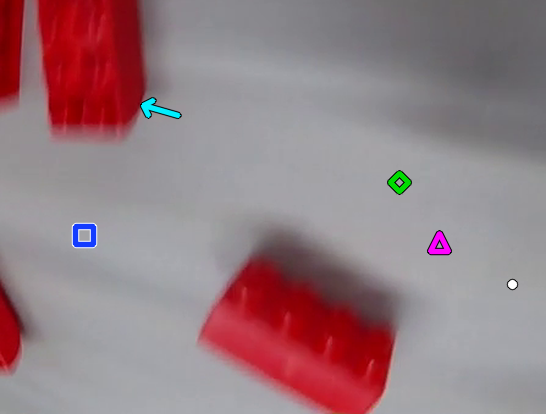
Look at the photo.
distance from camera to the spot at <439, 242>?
6.4 inches
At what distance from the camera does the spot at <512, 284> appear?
6.3 inches
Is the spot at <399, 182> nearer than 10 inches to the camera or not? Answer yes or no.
Yes
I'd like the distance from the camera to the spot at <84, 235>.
8.2 inches
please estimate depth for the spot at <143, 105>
7.0 inches
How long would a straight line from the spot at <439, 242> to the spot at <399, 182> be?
1.0 inches
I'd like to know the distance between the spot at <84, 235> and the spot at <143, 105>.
2.6 inches
